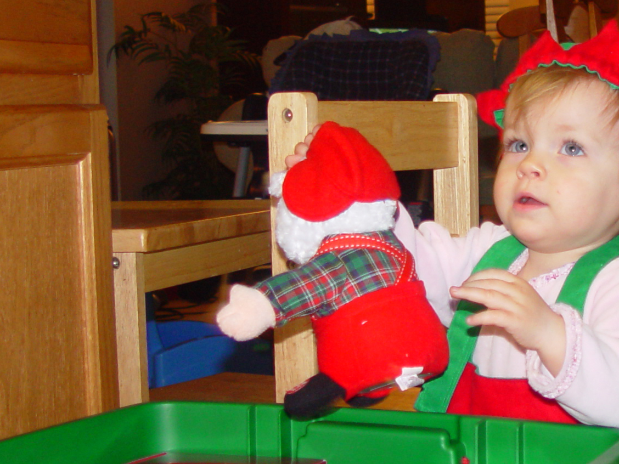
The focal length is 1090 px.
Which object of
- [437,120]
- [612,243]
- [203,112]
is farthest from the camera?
[203,112]

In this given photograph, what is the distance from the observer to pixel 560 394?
0.84 meters

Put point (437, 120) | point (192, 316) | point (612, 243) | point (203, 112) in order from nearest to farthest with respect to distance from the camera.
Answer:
point (612, 243), point (437, 120), point (192, 316), point (203, 112)

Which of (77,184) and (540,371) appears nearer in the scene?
(540,371)

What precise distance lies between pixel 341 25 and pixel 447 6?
9.73 feet

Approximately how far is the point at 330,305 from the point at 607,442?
0.87ft

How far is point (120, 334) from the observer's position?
1.23 metres

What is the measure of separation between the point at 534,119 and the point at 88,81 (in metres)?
0.46

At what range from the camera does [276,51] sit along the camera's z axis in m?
4.56

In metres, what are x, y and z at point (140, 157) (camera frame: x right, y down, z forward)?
(-0.82, -0.36, 5.55)

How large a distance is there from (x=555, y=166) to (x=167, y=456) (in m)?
0.42

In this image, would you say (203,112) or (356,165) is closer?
(356,165)

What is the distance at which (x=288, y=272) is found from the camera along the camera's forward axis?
0.89 meters

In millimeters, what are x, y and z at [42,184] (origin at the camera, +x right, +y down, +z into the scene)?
(-248, -43, 1070)

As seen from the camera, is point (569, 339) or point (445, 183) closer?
point (569, 339)

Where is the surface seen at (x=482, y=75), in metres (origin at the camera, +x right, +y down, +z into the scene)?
(0.46, -0.42, 2.91)

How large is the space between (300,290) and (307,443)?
0.12 m

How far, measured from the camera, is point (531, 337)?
81 cm

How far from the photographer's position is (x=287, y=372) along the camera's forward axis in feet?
3.73

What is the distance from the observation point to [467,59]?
9.50ft

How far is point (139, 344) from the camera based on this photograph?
1.24m

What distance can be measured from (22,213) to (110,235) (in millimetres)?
125

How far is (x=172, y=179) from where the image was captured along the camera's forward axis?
5.31m
